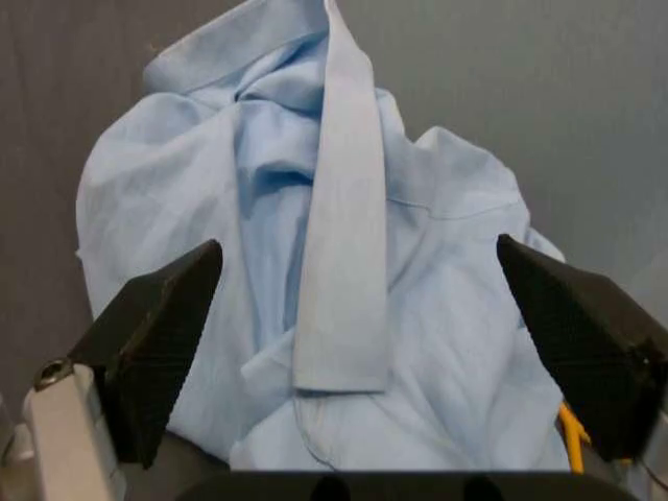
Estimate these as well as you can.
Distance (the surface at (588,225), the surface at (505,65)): 0.217m
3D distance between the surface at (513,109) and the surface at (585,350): 0.490m
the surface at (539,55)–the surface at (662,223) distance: 0.237m
